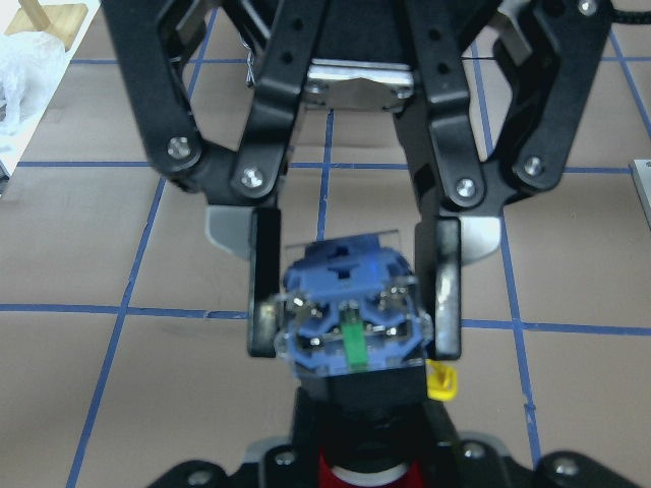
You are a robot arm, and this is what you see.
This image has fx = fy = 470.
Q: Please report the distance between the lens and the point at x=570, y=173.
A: around 0.666 m
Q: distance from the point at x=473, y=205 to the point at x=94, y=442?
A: around 0.530 m
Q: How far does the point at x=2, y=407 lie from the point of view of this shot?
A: around 0.534 m
